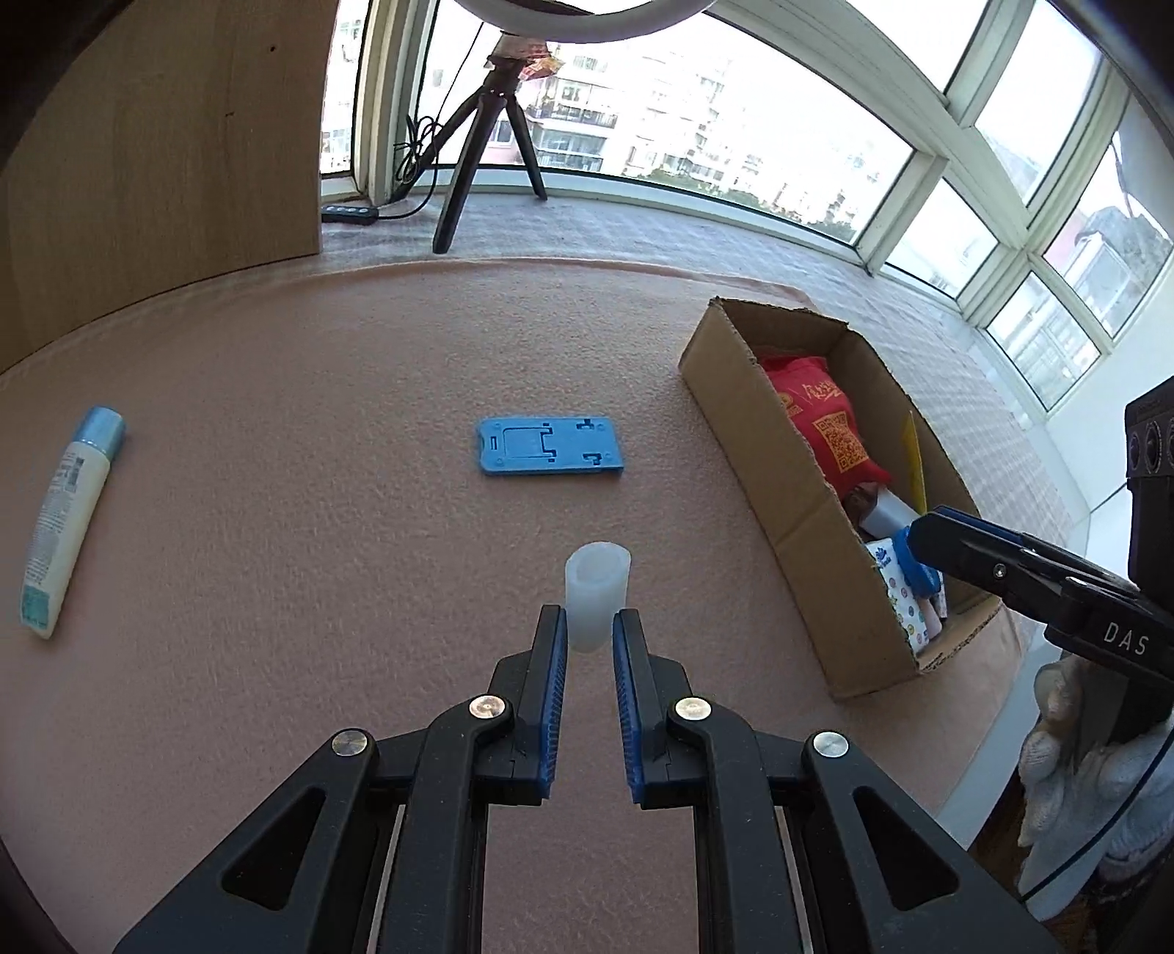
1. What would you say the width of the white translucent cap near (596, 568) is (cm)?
1.6
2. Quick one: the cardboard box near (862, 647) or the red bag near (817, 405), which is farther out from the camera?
red bag
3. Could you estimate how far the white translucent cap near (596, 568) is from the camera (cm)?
11.8
